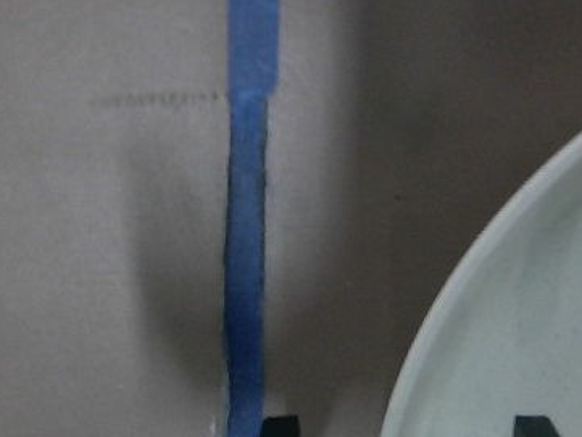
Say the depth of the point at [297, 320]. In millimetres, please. Maybe 172 millimetres.
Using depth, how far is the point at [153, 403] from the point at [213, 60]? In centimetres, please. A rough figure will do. Estimated: 8 centimetres.
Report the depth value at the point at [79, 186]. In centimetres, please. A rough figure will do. That's 17 centimetres.
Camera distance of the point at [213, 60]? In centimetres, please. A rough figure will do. Estimated at 16 centimetres.
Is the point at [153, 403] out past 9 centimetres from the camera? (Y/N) Y
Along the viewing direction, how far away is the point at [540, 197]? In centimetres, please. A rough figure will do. Approximately 14 centimetres.
